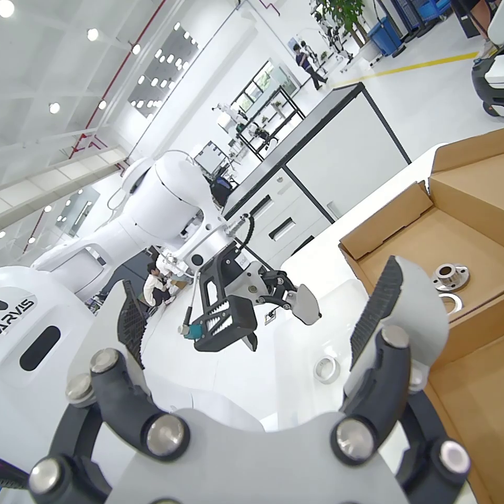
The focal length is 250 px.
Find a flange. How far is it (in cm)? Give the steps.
Pixel: (447, 274)
Edges: (451, 263), (451, 292)
Size in the image = 292 - 263 = 29 px
True size ≈ 4.7 cm
Distance from the camera = focal length · true size / size in the image = 250 · 4.7 / 29 = 40.5 cm
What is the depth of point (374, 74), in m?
3.81
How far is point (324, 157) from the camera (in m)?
0.91
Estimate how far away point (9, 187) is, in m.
4.31
